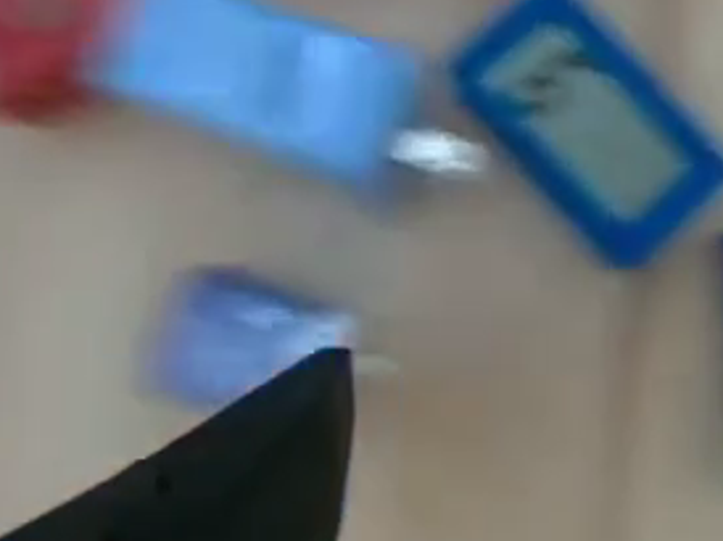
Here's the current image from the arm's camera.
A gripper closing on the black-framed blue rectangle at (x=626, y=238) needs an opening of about 0.04 m.
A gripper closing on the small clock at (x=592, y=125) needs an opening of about 0.04 m.
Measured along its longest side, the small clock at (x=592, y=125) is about 0.06 m.
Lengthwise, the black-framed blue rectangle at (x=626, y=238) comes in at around 0.06 m.
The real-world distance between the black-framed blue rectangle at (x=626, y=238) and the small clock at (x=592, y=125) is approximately 0.03 m.
